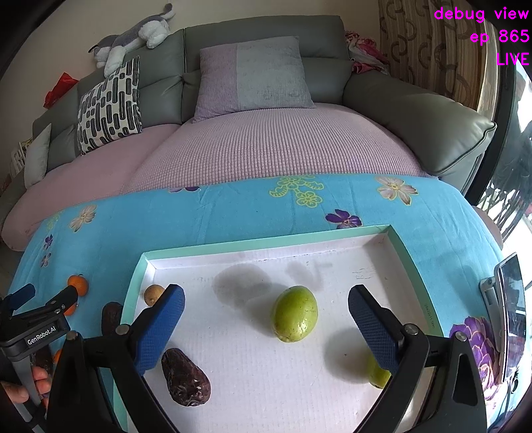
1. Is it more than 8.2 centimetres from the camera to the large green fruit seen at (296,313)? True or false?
true
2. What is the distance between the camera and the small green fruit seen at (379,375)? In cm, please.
about 10.4 centimetres
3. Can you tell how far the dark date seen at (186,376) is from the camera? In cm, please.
about 11.4 centimetres
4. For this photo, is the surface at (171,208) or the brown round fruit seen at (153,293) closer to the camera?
the brown round fruit seen at (153,293)
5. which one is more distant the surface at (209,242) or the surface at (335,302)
the surface at (209,242)
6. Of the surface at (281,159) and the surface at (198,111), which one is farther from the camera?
the surface at (198,111)
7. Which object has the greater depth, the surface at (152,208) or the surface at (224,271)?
the surface at (152,208)
